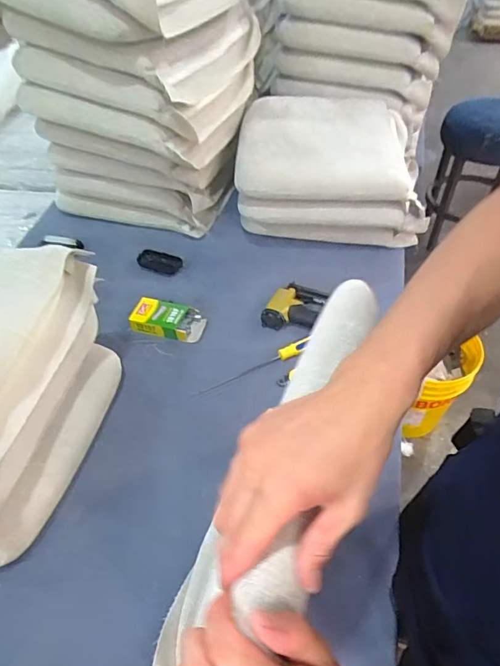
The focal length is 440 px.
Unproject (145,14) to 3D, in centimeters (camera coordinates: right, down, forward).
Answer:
(-20.2, -59.4, 97.6)

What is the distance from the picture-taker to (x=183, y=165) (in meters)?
1.091

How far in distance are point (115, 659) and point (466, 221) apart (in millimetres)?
656

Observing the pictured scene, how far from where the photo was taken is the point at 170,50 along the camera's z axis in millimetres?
1056

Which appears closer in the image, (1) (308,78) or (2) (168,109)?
(2) (168,109)

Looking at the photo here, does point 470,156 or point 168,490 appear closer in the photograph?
point 168,490

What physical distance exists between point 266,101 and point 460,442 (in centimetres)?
111.8

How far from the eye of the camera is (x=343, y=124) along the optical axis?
122.4cm

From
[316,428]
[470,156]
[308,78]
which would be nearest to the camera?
[316,428]

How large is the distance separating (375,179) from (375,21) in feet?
1.912

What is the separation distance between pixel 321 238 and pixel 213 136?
0.361 m

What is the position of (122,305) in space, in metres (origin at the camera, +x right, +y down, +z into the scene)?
(-0.292, -0.052, 1.040)

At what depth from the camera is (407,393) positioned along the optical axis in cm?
27.7

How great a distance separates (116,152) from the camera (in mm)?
1140

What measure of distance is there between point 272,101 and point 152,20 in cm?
44.3

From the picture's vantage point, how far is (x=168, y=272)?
3.664 feet

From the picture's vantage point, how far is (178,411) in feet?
2.707

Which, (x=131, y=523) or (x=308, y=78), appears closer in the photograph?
(x=131, y=523)

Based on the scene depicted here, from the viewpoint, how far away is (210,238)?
1.207m

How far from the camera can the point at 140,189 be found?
118.6cm

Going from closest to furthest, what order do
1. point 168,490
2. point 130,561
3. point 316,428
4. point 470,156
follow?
point 316,428 → point 130,561 → point 168,490 → point 470,156

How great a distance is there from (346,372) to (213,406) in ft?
1.863

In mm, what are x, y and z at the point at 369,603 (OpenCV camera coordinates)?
(173, 391, 573)
